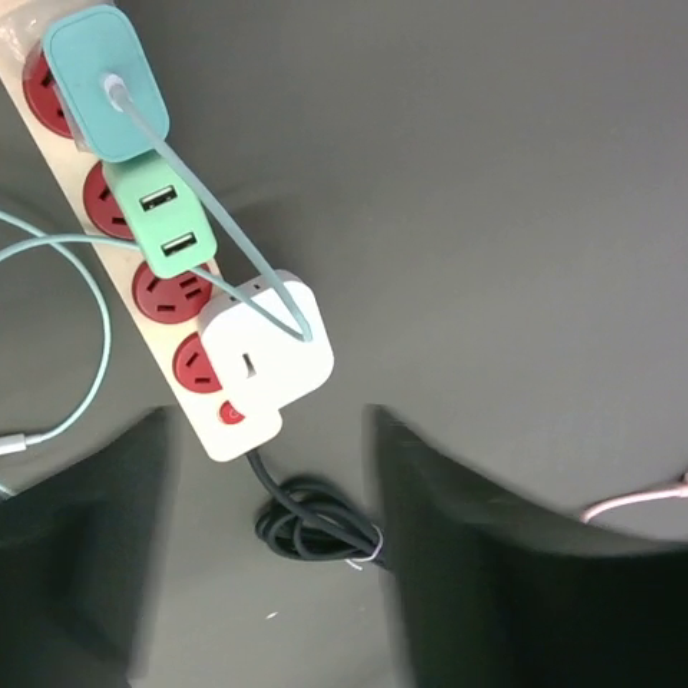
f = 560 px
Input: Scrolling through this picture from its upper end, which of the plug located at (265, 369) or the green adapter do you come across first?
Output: the green adapter
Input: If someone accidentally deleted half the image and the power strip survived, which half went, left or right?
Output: right
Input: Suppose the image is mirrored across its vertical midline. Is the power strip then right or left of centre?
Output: right
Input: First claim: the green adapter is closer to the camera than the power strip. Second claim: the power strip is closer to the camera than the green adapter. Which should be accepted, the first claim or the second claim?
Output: the first claim
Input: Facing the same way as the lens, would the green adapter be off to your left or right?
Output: left
